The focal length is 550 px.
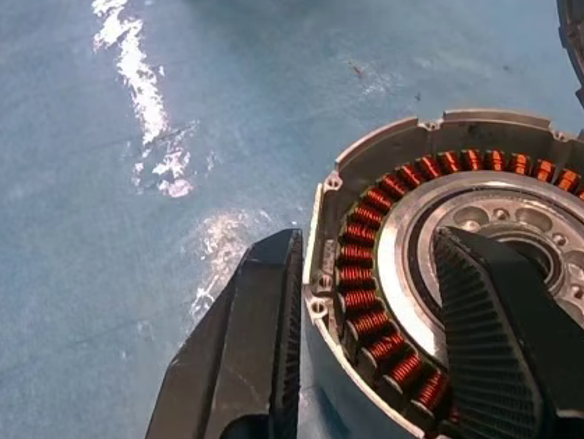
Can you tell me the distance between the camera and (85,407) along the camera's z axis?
0.137 meters

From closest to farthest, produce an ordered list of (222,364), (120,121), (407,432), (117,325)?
1. (222,364)
2. (407,432)
3. (117,325)
4. (120,121)

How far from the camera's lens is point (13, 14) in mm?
250

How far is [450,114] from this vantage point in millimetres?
148

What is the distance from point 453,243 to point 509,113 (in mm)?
69

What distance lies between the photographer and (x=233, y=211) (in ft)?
0.569

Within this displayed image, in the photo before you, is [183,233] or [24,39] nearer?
[183,233]

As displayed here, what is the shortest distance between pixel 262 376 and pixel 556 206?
0.099m

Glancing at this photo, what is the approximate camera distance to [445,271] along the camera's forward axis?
0.321 ft

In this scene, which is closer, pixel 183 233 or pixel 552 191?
pixel 552 191

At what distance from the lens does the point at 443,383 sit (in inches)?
4.24

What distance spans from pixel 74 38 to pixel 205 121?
0.276ft

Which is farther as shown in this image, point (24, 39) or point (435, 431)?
point (24, 39)

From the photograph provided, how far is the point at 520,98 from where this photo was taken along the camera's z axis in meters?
0.202

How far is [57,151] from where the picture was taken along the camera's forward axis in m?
0.192

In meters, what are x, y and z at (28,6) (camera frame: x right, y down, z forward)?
(-0.124, -0.100, 0.254)

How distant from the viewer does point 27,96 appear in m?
0.212

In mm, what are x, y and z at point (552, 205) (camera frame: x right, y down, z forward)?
(64, -3, 133)

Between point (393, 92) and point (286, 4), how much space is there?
77 millimetres

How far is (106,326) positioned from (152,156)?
0.064 meters

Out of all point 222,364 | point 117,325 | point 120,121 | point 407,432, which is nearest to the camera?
point 222,364

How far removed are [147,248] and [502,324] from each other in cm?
11.8

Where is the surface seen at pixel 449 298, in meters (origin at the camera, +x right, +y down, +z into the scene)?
(0.027, 0.014, 0.096)
